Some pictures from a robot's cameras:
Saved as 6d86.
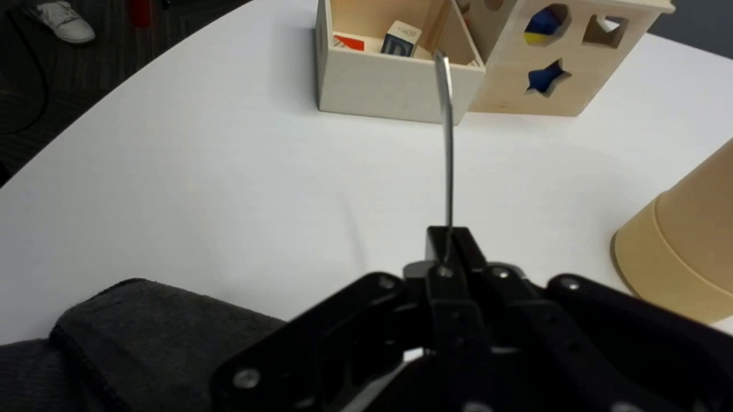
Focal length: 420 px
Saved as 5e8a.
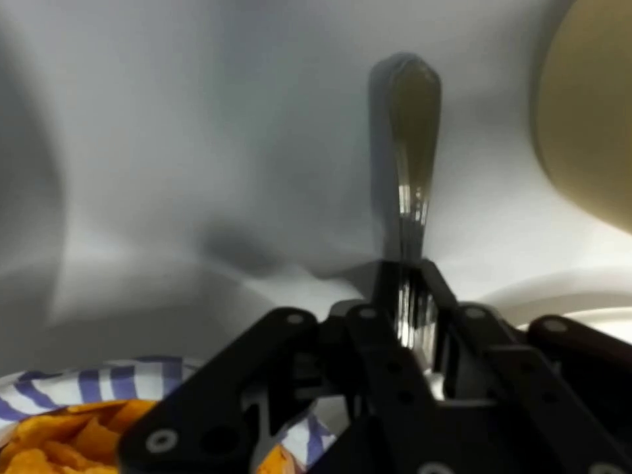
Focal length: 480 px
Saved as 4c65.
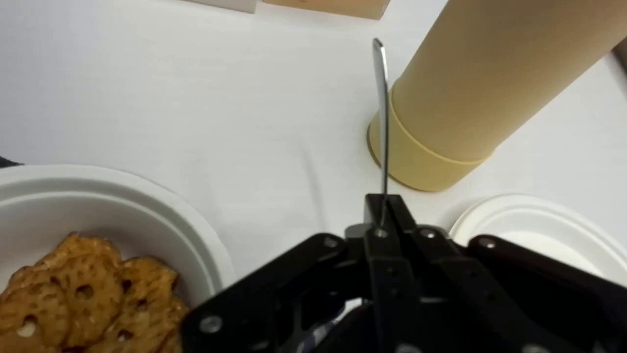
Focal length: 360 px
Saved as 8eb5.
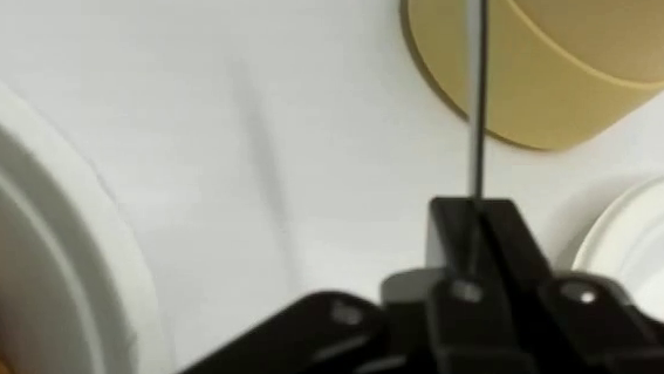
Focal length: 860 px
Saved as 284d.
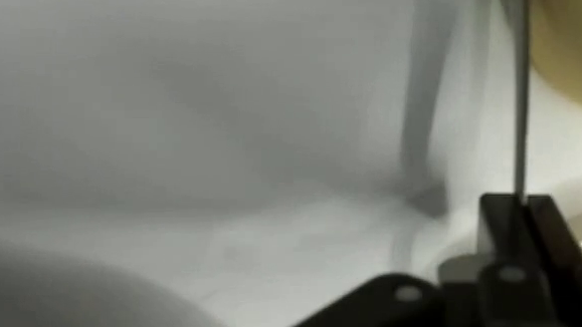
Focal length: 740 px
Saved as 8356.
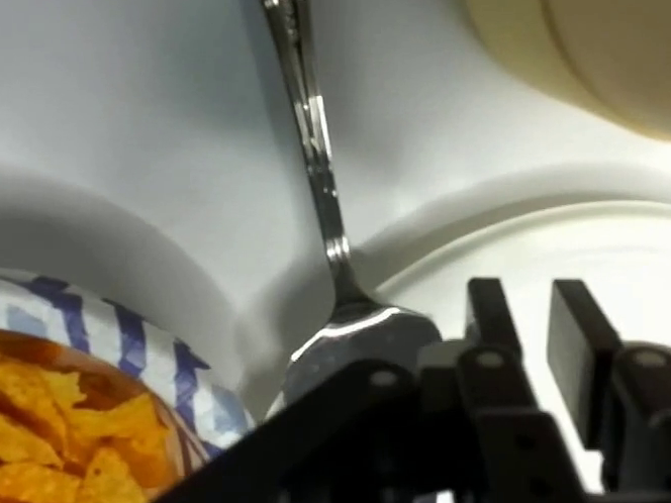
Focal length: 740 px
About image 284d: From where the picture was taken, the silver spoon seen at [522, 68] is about 17 cm away.
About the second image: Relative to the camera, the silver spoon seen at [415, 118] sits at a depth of 15 cm.
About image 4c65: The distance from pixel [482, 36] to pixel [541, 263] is 14 cm.
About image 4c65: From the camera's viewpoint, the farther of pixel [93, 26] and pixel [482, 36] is pixel [93, 26].
